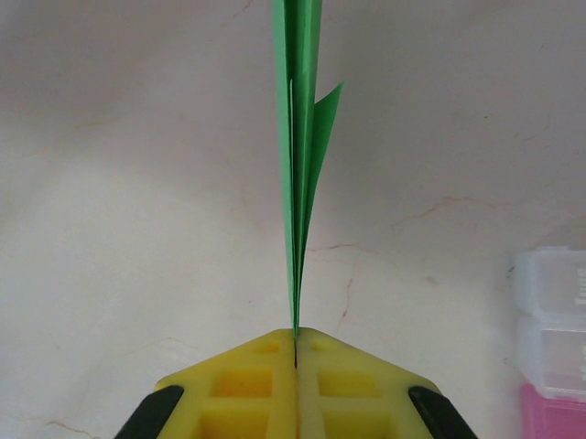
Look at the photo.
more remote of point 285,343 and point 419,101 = point 419,101
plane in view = true
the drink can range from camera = drink can not found
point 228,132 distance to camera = 211 millimeters
